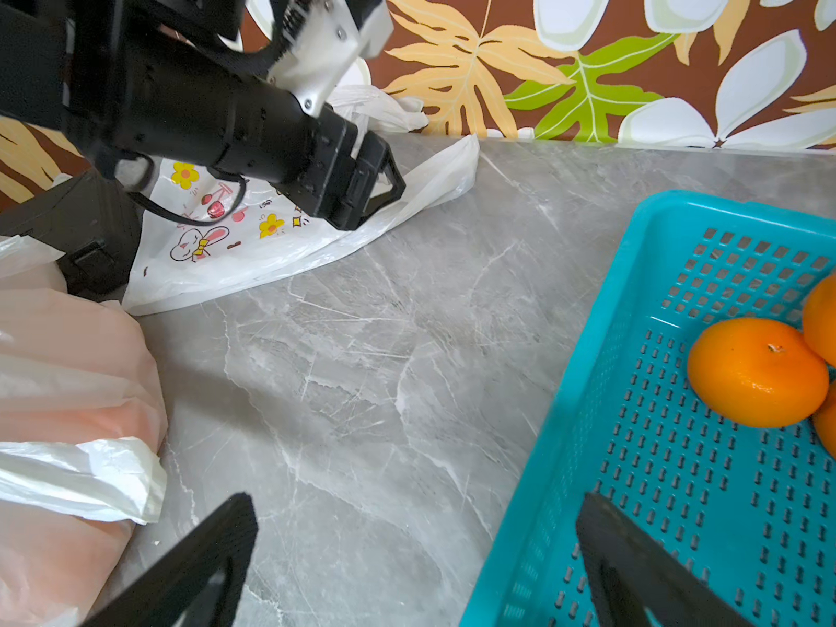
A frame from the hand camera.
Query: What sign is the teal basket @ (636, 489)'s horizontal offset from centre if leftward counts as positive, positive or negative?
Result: negative
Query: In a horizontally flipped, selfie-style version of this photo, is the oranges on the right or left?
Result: left
